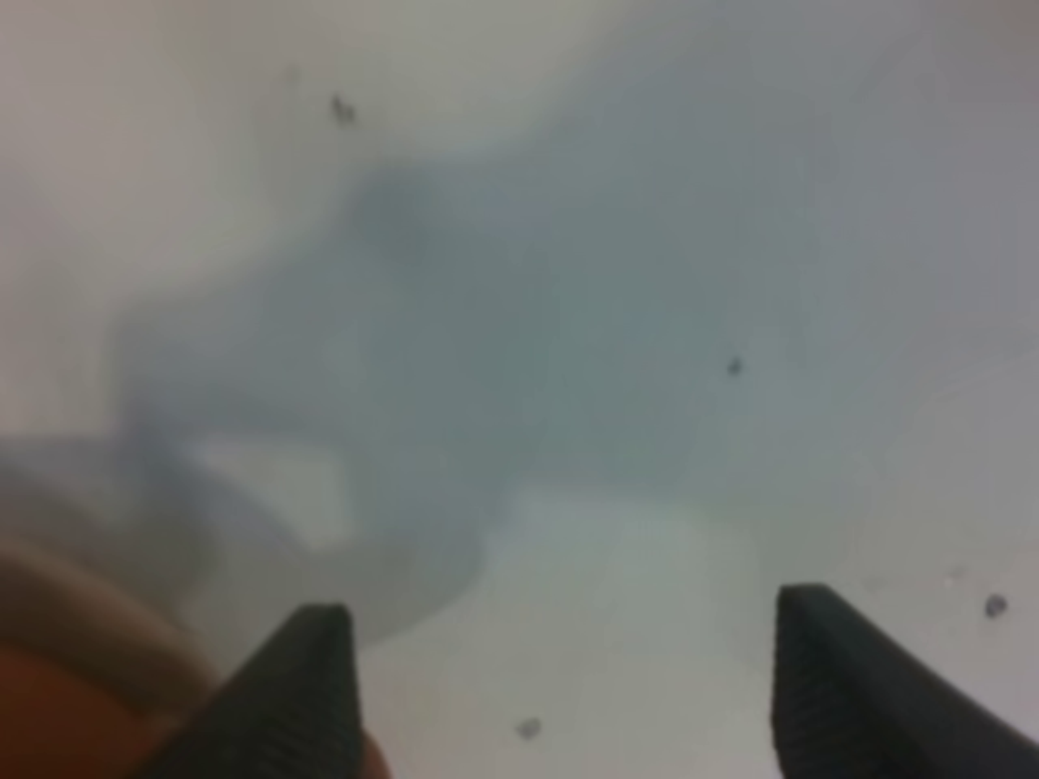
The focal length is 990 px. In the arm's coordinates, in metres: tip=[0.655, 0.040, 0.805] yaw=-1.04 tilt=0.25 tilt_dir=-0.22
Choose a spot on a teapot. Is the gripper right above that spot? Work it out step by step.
Teapot: pixel (65, 690)
Going straight down, the gripper lands at: (480, 509)
Error right in the picture ≈ -0.065 m
Error up in the picture ≈ -0.024 m
Picture right, in the arm's axes = (cos(yaw), sin(yaw)) = (cos(-1.04), sin(-1.04)) = (0.506, -0.862)
Picture up, in the arm's axes = (-sin(yaw), cos(yaw)) = (0.862, 0.506)
Move = error right × picture right + error up × picture up = -0.065 × (0.506, -0.862) + (-0.024) × (0.862, 0.506) = (-0.054, 0.044) m
Target = tip + move = (0.655, 0.040) + (-0.054, 0.044) = (0.601, 0.084) m
Length of the move = √((-0.054)² + 0.044²) = 0.070 m
Lined up (within 0.02 m)? 0.070 ≥ 0.02, so no
